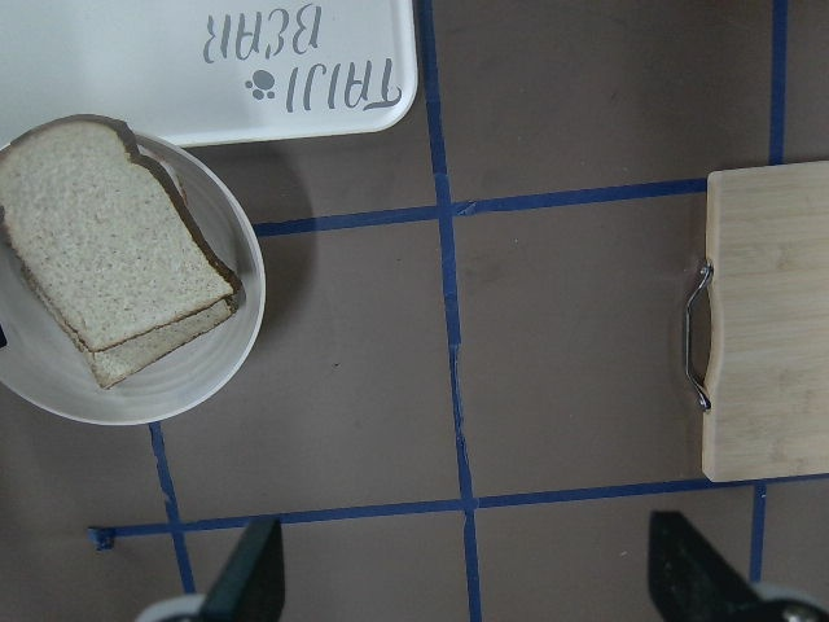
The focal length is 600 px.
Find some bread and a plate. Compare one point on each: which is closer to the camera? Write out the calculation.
Bread: pixel (119, 262), depth ~ 35.2 cm
Plate: pixel (44, 369), depth ~ 43.6 cm
Depths: 35.2 < 43.6
Closer: bread
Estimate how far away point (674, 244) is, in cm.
44.0
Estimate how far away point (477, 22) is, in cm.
40.6
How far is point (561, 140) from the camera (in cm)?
42.4
